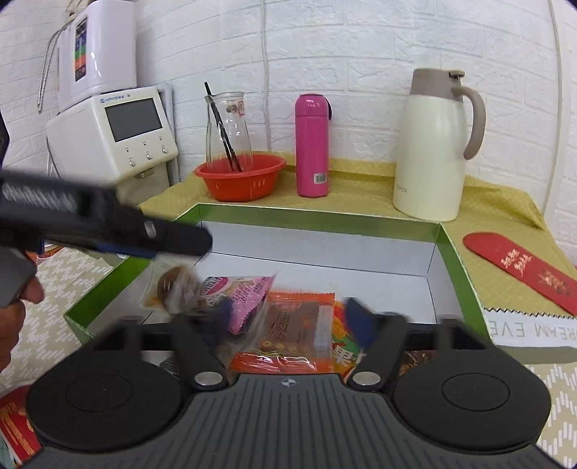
1. What's the extra depth of the counter at pixel (361, 206) beyond the green box at pixel (458, 260) (millimeters)? Return JSON.
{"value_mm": 284}
2. In terms of distance from the camera, does point (503, 362) exceed point (440, 235)? Return JSON.
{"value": false}
3. Is point (340, 405) or point (206, 31) the nearer one? Return JSON.
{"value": "point (340, 405)"}
4. Length of the straight line joining the green box at pixel (458, 260) and the counter at pixel (361, 206) (millimeters)? Return JSON.
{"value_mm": 294}
5. Give me the depth of point (380, 244). Measure in millimeters. Return JSON.
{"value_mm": 268}
6. Would you say point (295, 279) sits under 580 millimeters away from the camera? Return JSON.
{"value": true}
